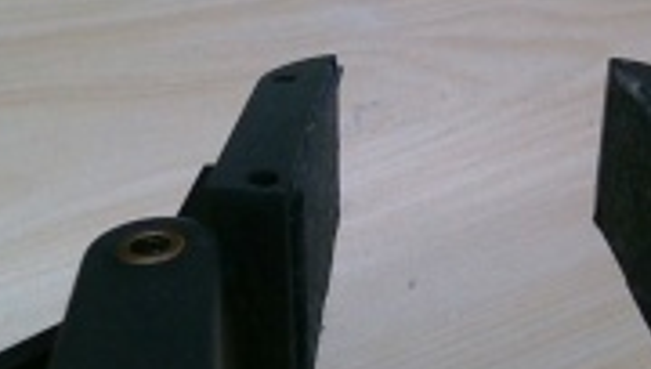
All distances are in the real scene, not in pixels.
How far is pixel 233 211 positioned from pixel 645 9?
26.6 cm

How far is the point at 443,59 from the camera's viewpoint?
26.7 cm

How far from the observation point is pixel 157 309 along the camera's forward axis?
6.9 centimetres

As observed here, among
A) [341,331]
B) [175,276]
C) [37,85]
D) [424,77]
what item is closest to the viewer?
[175,276]

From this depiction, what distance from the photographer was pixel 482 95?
0.852ft

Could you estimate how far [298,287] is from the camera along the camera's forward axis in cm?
8.6

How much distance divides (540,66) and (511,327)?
0.333 feet

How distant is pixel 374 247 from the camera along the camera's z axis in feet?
0.731

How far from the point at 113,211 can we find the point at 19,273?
2.7 cm

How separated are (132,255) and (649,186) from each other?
0.059 m

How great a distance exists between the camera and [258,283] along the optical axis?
85 millimetres

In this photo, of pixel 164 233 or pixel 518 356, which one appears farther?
pixel 518 356

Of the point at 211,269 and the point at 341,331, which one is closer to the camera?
the point at 211,269

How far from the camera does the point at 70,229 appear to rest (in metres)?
0.215

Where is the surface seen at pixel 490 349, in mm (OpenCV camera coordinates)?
(44, 44, 210)

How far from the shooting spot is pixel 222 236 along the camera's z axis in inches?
3.27

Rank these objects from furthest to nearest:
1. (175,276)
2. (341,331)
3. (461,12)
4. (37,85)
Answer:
(461,12) > (37,85) > (341,331) > (175,276)

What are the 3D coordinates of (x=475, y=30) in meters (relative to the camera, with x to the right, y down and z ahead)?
(0.054, -0.056, 0.277)

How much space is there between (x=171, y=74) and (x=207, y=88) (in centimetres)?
1.2

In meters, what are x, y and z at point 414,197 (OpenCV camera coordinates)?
(0.027, 0.004, 0.234)

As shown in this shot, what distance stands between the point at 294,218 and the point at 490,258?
152 millimetres

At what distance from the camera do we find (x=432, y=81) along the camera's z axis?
0.260 m

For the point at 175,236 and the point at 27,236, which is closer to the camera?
the point at 175,236
